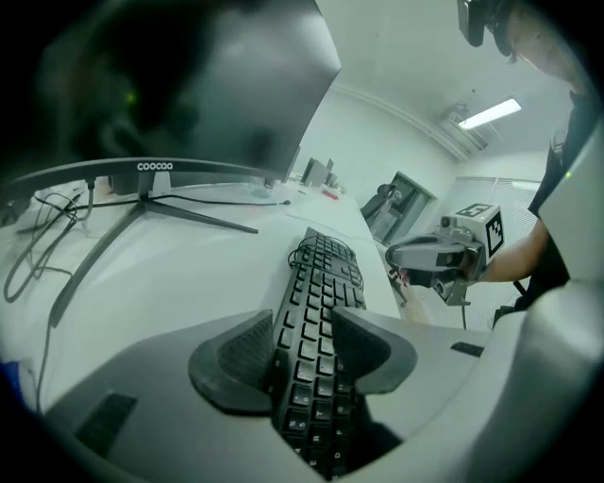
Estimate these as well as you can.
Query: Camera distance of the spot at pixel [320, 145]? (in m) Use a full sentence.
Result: Judging by eye, the spot at pixel [320, 145] is 3.13 m from the camera.
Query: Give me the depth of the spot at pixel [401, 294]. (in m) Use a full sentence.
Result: Seen from the camera, the spot at pixel [401, 294] lies at a depth of 1.82 m.
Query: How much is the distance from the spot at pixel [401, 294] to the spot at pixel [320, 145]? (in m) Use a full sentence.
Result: Going straight from the spot at pixel [401, 294] to the spot at pixel [320, 145] covers 3.56 m.
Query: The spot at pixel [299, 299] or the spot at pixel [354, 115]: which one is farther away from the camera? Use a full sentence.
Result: Depth comparison of the spot at pixel [299, 299] and the spot at pixel [354, 115]: the farther is the spot at pixel [354, 115].
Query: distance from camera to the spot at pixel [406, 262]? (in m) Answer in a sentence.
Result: The camera's distance to the spot at pixel [406, 262] comes out to 0.16 m.
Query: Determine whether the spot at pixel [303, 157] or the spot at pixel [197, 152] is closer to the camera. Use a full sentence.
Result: Of the spot at pixel [303, 157] and the spot at pixel [197, 152], the one in front from the camera's view is the spot at pixel [197, 152].
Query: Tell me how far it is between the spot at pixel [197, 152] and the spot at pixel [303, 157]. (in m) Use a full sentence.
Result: As the crow flies, the spot at pixel [197, 152] to the spot at pixel [303, 157] is 3.71 m.
